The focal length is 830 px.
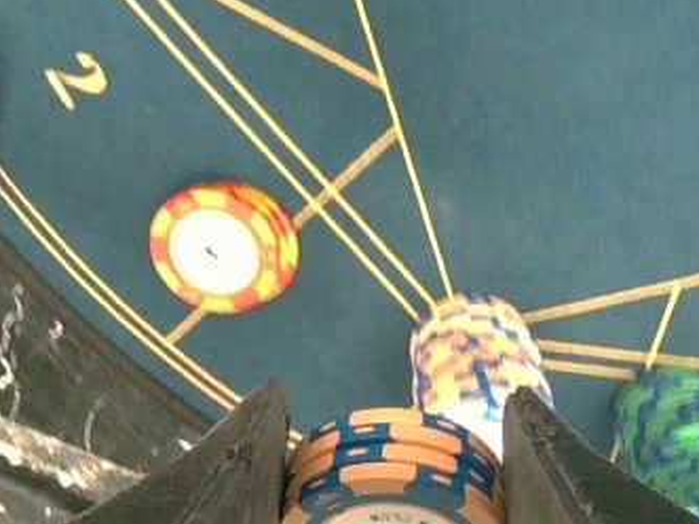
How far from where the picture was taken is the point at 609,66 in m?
0.23

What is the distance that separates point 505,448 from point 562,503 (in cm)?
3.9

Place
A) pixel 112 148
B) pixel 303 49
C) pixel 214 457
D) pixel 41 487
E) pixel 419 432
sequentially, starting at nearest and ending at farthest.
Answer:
1. pixel 214 457
2. pixel 419 432
3. pixel 303 49
4. pixel 112 148
5. pixel 41 487

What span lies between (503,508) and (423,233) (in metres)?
0.13

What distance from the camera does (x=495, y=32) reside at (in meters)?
0.23

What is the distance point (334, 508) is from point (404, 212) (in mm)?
137

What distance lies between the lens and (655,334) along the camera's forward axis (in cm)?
26.3

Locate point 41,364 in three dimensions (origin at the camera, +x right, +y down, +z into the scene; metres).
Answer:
(-0.110, 0.037, 0.303)

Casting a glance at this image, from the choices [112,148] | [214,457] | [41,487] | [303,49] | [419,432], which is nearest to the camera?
[214,457]

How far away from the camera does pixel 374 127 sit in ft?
0.80

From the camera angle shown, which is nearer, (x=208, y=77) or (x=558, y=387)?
(x=208, y=77)

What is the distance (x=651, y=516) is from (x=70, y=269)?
0.760ft

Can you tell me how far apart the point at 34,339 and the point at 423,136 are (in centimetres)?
15.7

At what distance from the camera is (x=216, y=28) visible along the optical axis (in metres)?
0.24

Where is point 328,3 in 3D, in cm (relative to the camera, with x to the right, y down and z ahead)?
(-0.5, -7.1, 23.1)

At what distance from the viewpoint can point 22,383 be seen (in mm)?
308

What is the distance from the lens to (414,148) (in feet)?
0.81

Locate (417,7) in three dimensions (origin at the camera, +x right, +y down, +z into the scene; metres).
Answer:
(0.019, -0.069, 0.229)

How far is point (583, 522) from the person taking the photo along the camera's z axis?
0.09 m

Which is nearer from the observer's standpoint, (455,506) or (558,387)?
(455,506)

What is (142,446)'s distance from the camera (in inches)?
12.39

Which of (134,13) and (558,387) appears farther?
(558,387)

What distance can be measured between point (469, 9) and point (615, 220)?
0.252ft
